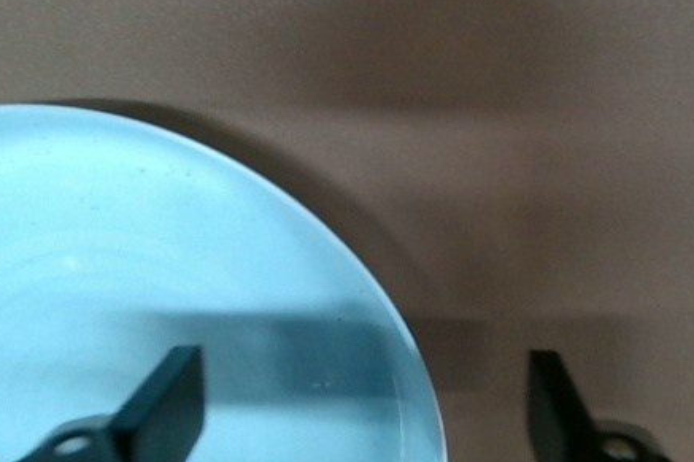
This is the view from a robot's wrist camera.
What's the distance between the gripper's fingertips and the pale blue plate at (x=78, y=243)?

About 3.2 inches

